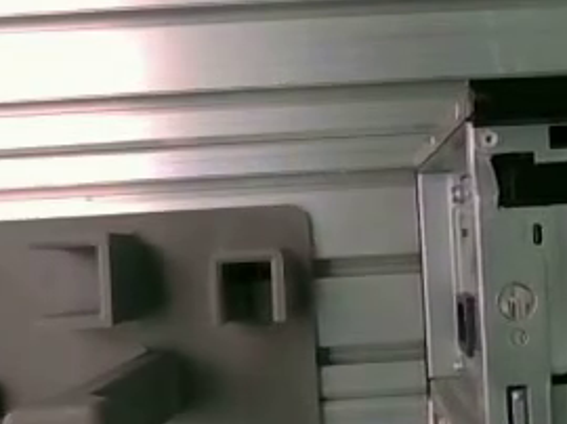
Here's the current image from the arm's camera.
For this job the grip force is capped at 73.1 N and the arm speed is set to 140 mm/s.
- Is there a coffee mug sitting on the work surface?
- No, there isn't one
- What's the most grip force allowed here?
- 73.1 N
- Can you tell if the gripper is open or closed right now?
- No, I can't make out any gripper fingers in this view, so I can't tell.
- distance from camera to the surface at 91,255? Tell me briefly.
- 0.380 m or so.
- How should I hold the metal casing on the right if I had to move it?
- Firmly, minding the thin metal edges
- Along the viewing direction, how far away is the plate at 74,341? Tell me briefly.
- I'd say 0.379 m.
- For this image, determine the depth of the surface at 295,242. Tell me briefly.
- The camera is 0.376 m from the surface at 295,242.
